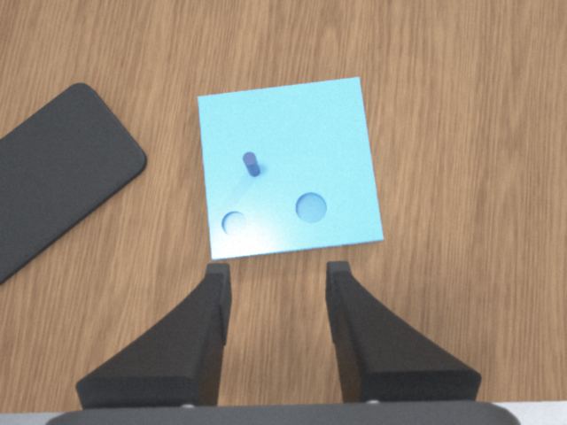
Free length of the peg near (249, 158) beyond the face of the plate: 2.6 centimeters
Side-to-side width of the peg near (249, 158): 0.7 centimeters
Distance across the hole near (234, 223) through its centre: 1.5 centimeters
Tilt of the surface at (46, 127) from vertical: 90 degrees
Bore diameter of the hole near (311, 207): 1.8 centimeters
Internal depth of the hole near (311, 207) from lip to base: 0.9 centimeters
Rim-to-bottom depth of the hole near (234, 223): 0.7 centimeters
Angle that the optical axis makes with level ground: 81 degrees
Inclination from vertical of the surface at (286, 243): 90 degrees
